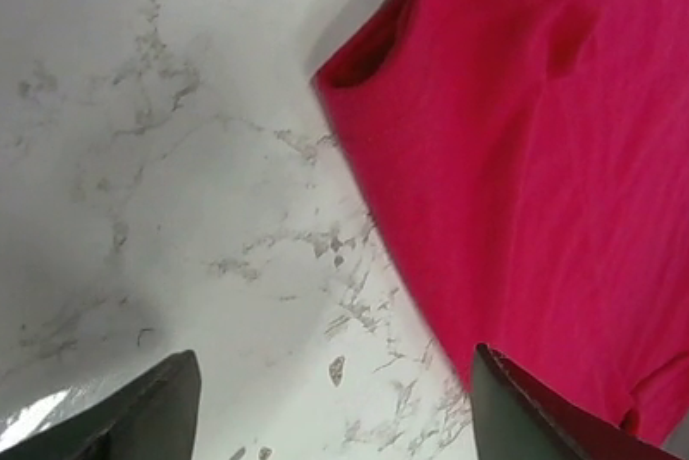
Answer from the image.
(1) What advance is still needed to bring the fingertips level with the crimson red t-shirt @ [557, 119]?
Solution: 12.5 cm forward.
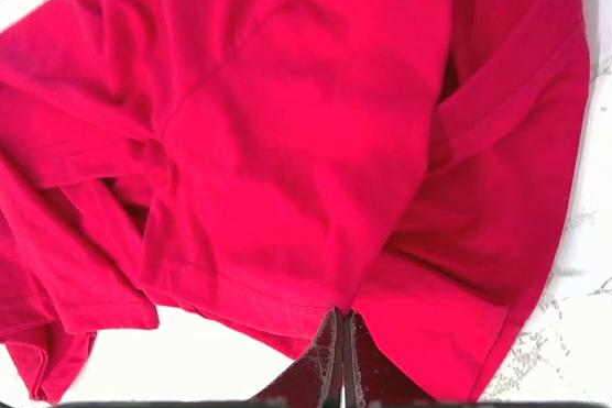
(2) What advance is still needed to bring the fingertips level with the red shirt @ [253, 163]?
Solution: 8.8 cm forward.
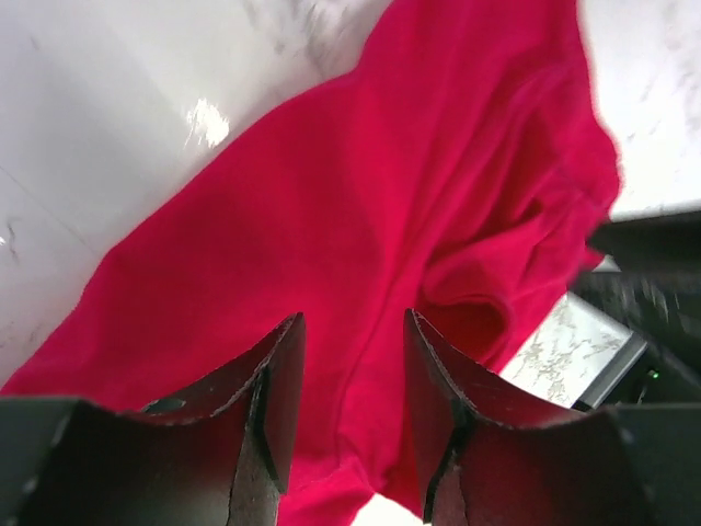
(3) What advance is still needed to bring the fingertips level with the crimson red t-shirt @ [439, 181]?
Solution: 6.0 cm forward.
